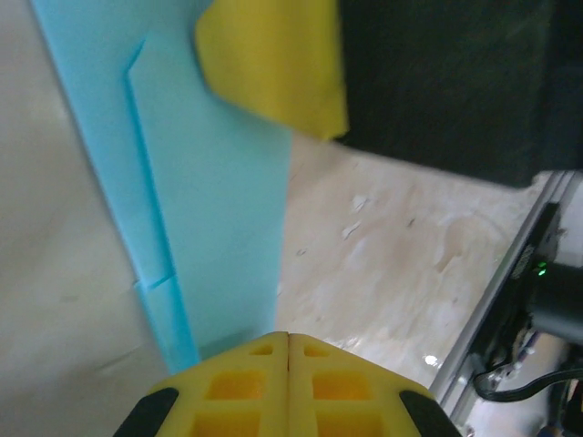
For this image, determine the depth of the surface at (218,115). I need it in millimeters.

About 87 mm.

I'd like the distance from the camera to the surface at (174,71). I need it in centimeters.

About 7.7 cm.

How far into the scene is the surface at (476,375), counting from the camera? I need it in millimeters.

About 263 mm.

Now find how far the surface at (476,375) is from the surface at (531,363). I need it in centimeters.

About 21.8 cm.

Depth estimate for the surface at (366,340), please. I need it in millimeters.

About 153 mm.

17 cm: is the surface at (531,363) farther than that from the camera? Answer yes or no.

Yes.

